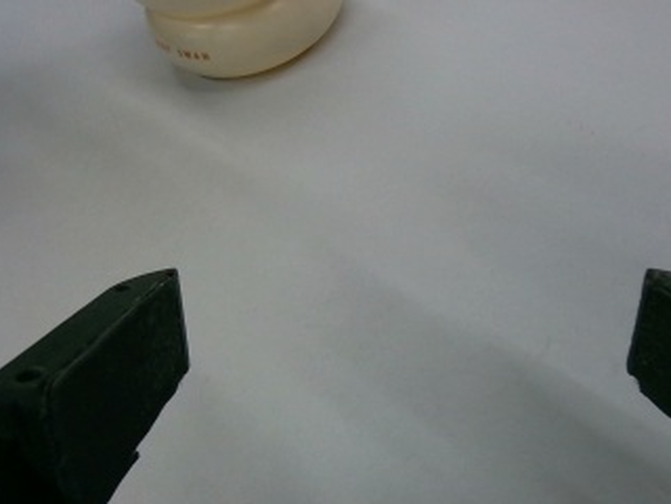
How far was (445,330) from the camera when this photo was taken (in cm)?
13.9

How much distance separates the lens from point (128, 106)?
0.791 feet

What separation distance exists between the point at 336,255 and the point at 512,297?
0.201ft

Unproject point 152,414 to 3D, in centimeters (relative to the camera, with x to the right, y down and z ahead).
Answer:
(-3.1, 2.8, 8.0)

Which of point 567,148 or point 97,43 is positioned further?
point 97,43

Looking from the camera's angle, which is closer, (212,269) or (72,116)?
(212,269)

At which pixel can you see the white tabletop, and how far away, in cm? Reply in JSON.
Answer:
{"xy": [445, 190], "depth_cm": 16.7}

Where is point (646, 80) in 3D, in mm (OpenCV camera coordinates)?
(123, -68, 171)

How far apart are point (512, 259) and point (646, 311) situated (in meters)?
0.069

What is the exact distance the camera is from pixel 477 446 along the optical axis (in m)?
0.120

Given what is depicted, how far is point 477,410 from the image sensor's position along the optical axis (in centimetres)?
12.5

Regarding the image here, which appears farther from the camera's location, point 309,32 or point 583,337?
point 309,32

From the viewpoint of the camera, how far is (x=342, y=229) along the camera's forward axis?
168 millimetres

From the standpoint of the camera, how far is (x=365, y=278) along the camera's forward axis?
6.13 inches

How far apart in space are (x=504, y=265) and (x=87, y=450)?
12.3 centimetres

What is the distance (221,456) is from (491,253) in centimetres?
10.5

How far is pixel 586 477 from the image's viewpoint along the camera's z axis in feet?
0.362

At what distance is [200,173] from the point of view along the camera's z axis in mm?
202
